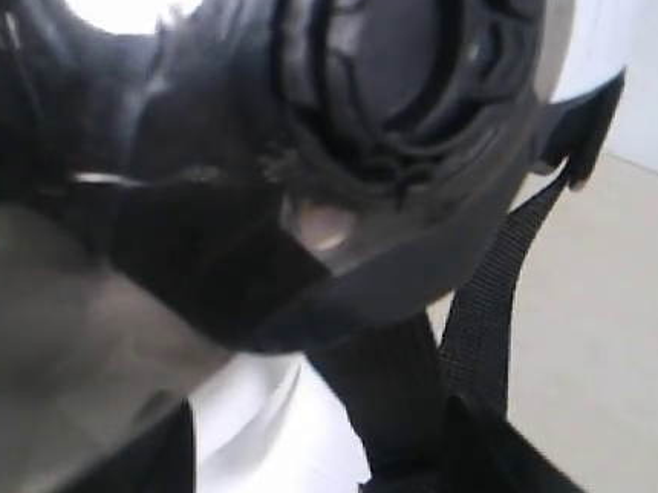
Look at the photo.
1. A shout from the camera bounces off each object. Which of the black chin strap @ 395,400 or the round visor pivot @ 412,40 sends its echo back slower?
the black chin strap
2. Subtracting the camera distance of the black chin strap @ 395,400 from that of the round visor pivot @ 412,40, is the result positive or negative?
negative
